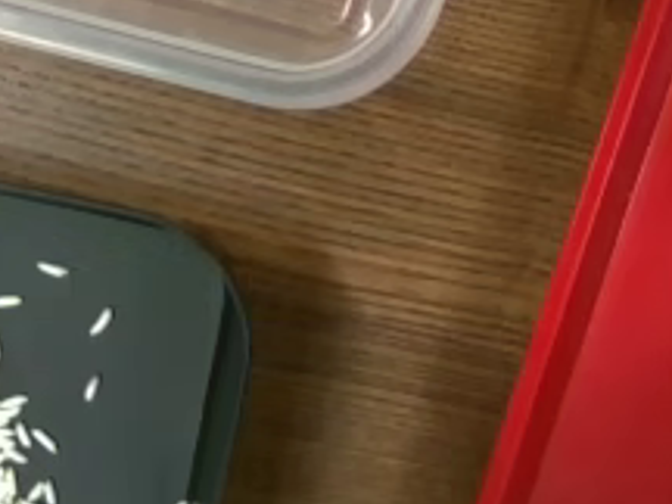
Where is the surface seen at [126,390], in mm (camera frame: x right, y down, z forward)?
(-47, 32, 239)

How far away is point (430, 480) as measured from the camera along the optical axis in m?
0.246

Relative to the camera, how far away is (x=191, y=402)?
0.240m

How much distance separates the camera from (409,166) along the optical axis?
233 mm

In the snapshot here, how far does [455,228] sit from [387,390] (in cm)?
4.2

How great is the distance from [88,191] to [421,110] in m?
0.077

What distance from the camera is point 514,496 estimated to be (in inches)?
9.52

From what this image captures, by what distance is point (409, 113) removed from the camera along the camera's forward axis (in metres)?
0.231

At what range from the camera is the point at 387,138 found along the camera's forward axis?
9.13 inches

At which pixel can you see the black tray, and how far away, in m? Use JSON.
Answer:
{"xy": [188, 346], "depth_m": 0.238}

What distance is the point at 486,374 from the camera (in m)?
0.241

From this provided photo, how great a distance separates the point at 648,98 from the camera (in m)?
0.225

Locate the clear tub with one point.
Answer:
[387,17]

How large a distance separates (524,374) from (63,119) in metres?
0.121

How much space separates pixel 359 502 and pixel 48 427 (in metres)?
0.074

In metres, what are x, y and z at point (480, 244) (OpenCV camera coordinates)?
(0.034, -0.002, 0.236)
